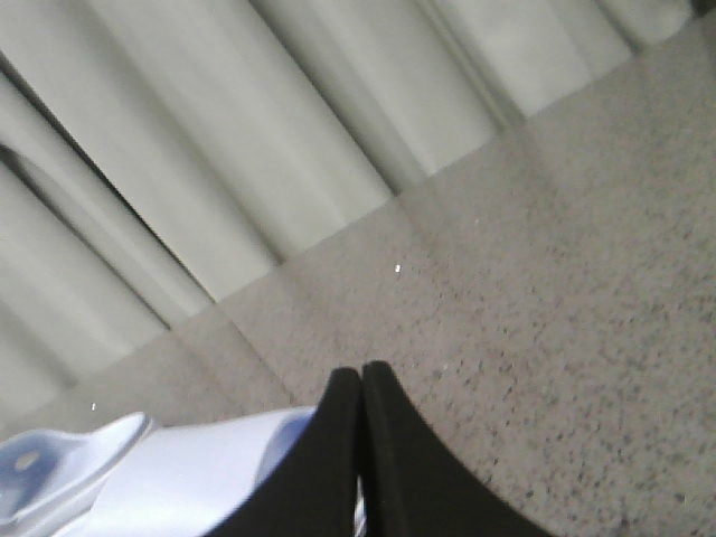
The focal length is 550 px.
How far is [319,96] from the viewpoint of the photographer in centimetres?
59.5

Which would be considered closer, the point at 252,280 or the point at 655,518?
the point at 655,518

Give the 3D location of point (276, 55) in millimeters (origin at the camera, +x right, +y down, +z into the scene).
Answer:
(-89, -211, 576)

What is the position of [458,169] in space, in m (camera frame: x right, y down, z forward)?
(0.101, -0.092, 0.577)

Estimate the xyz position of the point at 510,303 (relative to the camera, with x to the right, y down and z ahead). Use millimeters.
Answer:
(82, 26, 302)

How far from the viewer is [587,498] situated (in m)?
0.18

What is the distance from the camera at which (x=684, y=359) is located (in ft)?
0.67

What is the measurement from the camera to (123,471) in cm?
25.6

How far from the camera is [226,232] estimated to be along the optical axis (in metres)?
0.64

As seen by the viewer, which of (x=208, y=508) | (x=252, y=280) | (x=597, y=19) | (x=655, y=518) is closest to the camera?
(x=655, y=518)

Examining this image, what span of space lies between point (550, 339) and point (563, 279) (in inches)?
1.91

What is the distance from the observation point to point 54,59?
0.57 meters

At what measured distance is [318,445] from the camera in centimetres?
8.2

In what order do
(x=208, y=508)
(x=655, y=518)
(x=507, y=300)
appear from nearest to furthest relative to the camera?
1. (x=655, y=518)
2. (x=208, y=508)
3. (x=507, y=300)

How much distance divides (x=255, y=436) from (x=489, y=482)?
0.341 feet

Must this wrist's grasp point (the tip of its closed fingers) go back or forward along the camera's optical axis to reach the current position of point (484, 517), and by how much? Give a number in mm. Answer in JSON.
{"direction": "back", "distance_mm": 54}

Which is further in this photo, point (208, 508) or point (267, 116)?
point (267, 116)

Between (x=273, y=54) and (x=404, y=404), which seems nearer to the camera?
(x=404, y=404)

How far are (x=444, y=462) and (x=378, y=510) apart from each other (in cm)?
1.1

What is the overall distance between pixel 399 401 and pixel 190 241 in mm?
592

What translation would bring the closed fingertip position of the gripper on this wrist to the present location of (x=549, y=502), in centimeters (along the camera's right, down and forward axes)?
(6.2, 5.1, 6.9)

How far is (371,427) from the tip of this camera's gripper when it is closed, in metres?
0.03

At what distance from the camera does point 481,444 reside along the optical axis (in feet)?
0.74

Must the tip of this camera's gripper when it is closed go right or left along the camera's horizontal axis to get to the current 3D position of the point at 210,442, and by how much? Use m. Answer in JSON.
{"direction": "left", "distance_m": 0.072}

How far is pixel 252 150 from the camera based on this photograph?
61.9cm

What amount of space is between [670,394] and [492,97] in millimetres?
455
